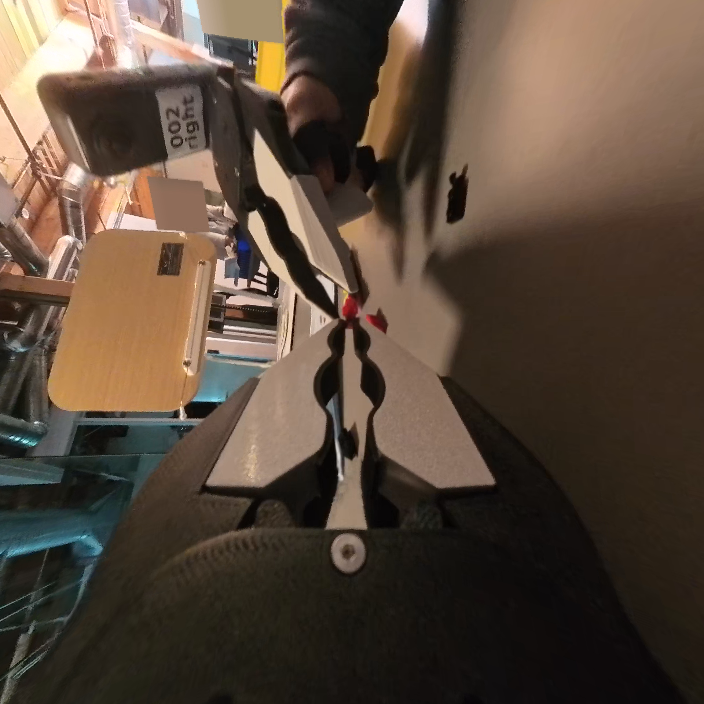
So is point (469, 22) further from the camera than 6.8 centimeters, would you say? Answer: Yes.
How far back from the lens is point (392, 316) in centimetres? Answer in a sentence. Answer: The distance between the camera and point (392, 316) comes out to 19.1 centimeters.
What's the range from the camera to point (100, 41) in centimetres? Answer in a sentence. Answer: Along the camera's viewing axis, point (100, 41) is 420.0 centimeters out.
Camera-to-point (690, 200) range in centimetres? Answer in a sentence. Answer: The range from the camera to point (690, 200) is 6.7 centimeters.
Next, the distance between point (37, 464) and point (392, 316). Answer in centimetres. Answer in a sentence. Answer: The real-world distance between point (37, 464) and point (392, 316) is approximately 399.7 centimeters.
